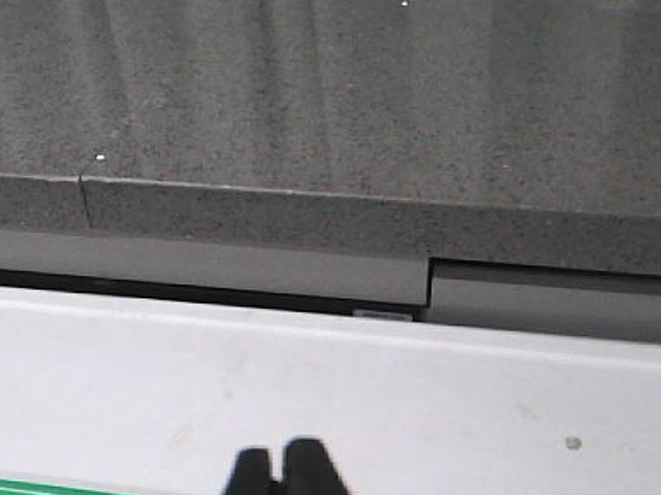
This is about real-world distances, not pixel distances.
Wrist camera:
the point at <187, 194> distance from the point at <620, 409>	286 mm
distance camera to the point at <183, 69>	671 mm
farther from camera (the point at <247, 357> vs the point at <572, 30>)	the point at <572, 30>
the point at <116, 445> camera distance	474 mm
